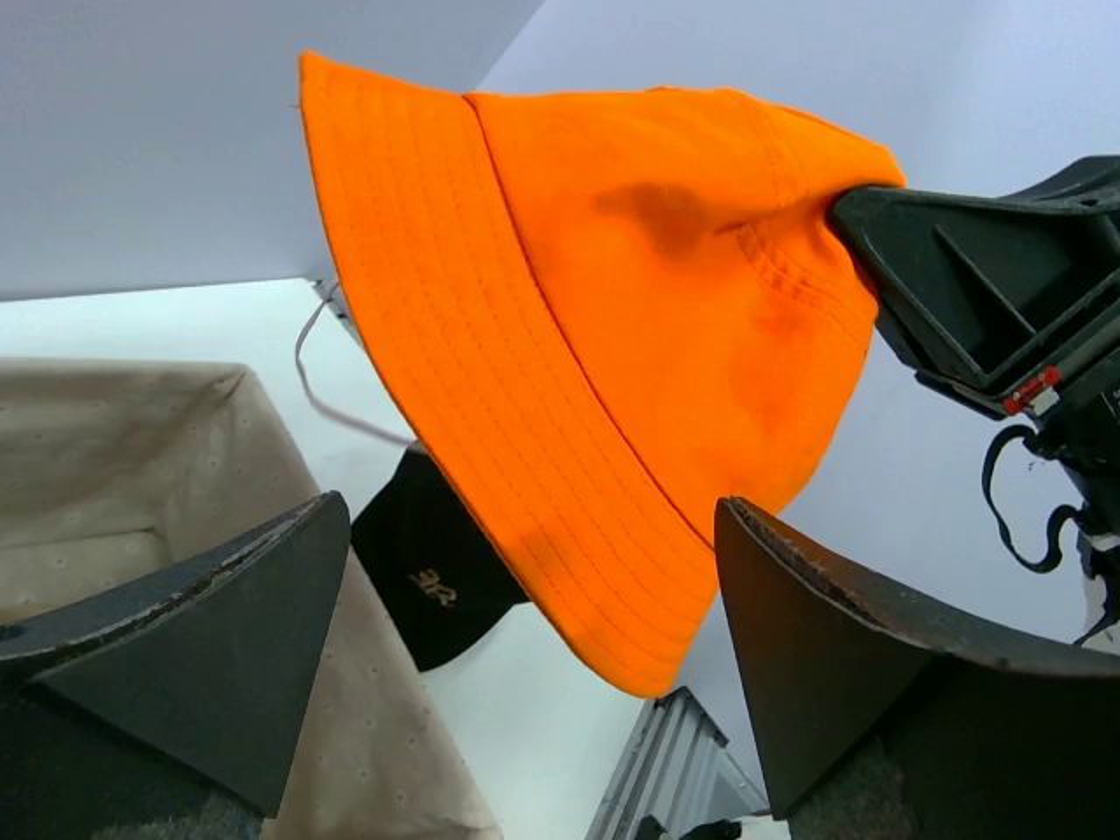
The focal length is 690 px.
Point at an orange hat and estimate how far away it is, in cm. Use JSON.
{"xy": [613, 307], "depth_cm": 19.4}
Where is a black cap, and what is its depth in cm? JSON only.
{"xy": [438, 573], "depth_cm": 56.0}
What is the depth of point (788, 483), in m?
0.217
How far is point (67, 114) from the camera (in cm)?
48.1
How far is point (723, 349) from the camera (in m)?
0.211
